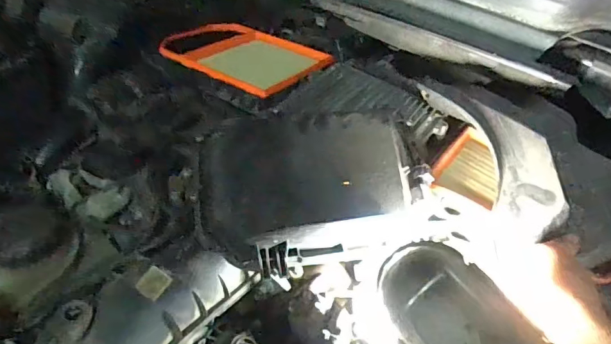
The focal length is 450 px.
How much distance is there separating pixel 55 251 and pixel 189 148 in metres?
0.176

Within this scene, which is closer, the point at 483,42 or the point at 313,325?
the point at 313,325

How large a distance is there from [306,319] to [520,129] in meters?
0.289

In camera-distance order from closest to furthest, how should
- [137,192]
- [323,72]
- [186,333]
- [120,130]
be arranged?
[186,333] < [137,192] < [120,130] < [323,72]

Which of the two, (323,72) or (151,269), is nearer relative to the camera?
(151,269)

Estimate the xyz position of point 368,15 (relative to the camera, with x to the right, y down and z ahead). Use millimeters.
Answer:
(80, -201, 572)

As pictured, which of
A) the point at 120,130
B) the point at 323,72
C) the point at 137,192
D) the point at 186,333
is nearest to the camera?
the point at 186,333

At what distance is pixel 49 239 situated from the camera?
1.519 ft

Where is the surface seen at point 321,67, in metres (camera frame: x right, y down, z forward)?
(0.023, -0.155, 0.657)

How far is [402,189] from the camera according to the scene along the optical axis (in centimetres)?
43.2

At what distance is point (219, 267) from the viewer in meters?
0.420

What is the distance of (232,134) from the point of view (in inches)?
19.32

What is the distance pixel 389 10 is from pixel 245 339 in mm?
419

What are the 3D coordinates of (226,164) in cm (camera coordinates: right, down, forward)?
(-8.0, -0.7, 44.9)

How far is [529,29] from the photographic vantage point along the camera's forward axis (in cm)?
49.0

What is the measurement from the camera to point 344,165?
45.6 cm

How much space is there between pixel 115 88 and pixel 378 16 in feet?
1.234

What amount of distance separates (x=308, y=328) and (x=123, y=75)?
1.507ft

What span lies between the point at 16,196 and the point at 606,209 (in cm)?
64.4

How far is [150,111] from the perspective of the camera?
0.594m

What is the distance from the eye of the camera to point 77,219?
0.486 meters

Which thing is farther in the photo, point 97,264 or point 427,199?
point 97,264

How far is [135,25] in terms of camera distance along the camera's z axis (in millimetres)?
692
